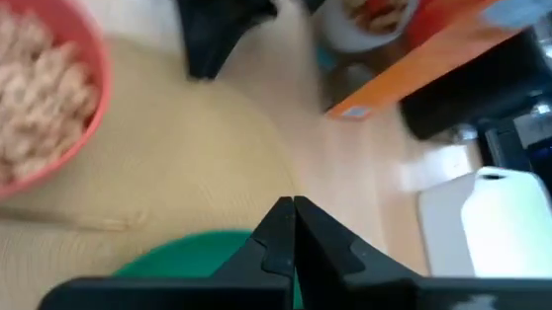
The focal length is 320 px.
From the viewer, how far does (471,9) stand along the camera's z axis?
0.244m

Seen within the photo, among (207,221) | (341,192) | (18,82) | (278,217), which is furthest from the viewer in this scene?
(341,192)

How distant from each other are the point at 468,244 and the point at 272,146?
0.237m

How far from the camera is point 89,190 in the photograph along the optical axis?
0.227 meters

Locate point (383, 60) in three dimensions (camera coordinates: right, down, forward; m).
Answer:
(0.102, -0.090, 0.314)

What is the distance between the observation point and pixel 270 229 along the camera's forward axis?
7.8 centimetres

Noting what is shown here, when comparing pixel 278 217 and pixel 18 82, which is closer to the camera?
pixel 278 217

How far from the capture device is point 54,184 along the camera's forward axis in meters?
0.217

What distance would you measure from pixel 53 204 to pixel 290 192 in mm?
196

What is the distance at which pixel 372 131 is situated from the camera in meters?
0.400

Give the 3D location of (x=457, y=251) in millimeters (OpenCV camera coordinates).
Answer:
(201, 107, 362)

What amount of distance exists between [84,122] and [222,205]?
125 mm

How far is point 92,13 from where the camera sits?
269 mm

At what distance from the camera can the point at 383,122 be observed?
0.415 metres

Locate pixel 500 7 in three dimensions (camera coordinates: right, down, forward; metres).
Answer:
(0.162, -0.107, 0.241)

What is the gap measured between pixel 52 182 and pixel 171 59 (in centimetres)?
14.5

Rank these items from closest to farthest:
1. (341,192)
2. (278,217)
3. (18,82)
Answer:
(278,217)
(18,82)
(341,192)

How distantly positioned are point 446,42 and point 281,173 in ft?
0.594

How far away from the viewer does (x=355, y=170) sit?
1.203ft

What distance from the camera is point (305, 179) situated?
0.327 meters

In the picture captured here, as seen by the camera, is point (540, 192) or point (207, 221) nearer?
point (207, 221)

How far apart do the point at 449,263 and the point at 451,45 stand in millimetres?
238
